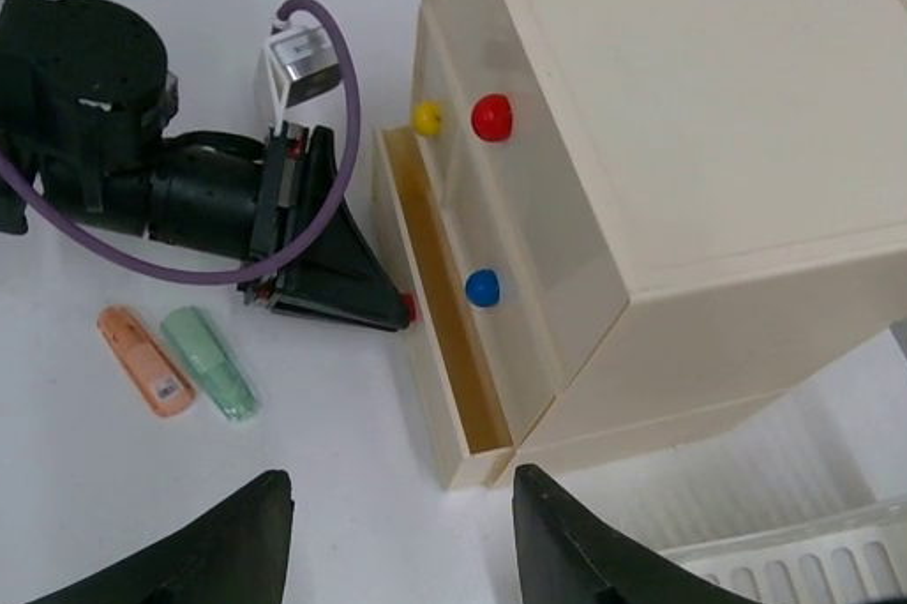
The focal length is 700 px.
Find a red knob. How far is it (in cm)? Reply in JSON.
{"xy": [491, 115], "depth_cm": 28.1}
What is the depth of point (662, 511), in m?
0.442
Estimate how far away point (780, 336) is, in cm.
28.3
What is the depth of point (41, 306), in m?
0.449
